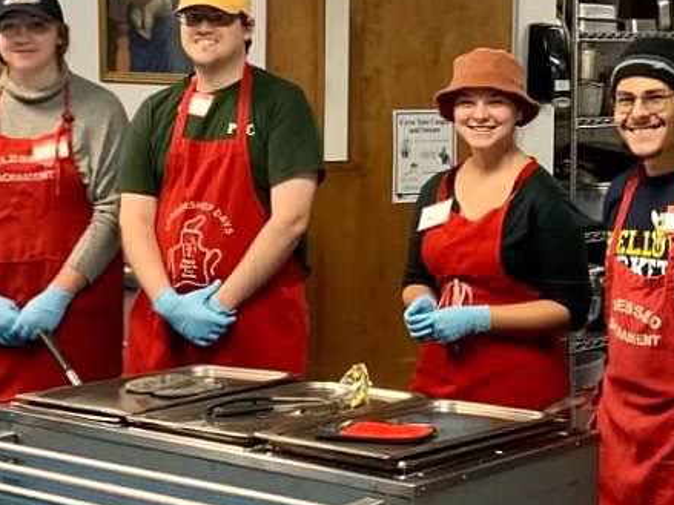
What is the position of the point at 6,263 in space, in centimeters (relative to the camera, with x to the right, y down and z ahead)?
(-79, 3, 461)

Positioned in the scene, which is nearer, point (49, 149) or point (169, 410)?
point (169, 410)

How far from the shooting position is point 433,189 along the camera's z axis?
13.1ft

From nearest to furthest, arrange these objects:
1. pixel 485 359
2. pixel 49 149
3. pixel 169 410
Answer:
pixel 169 410 → pixel 485 359 → pixel 49 149

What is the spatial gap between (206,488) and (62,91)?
2.03 metres

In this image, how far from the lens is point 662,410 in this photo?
3269 mm

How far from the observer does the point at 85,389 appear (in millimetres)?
3337

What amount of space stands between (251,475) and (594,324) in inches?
141

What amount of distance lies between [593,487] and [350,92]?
2.83 meters

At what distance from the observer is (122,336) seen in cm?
475

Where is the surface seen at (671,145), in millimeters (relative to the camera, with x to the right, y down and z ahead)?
(609, -196, 3373)

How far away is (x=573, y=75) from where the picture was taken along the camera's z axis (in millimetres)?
6298

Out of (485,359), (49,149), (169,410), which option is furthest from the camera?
(49,149)

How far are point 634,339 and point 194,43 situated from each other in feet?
4.67

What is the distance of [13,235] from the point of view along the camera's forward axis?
4.59 meters

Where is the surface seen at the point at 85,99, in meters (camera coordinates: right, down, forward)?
(-0.60, -0.37, 4.62)

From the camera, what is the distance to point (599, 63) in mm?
6528

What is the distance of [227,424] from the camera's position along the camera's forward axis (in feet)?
9.85

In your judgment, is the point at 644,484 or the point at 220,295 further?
the point at 220,295

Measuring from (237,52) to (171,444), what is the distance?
60.3 inches

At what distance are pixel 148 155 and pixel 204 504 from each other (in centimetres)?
171

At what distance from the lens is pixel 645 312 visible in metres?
3.28

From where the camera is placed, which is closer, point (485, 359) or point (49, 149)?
point (485, 359)
